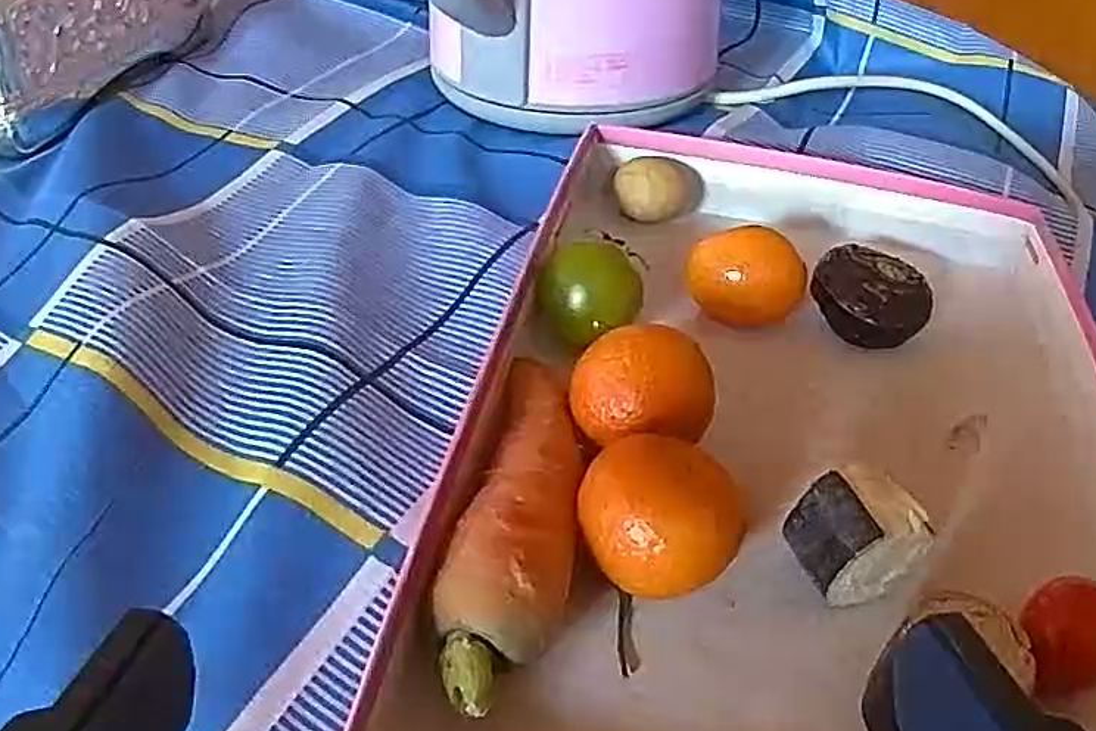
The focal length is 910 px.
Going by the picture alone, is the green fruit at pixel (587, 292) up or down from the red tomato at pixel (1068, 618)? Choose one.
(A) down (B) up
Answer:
B
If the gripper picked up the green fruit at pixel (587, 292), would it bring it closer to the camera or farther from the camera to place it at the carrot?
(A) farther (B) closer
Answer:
B
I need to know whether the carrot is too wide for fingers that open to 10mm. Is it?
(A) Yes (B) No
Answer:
A
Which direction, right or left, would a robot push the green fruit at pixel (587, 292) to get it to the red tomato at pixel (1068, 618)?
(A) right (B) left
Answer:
A
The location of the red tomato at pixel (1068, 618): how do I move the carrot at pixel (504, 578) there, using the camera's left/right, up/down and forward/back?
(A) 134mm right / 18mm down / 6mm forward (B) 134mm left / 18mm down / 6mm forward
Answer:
A
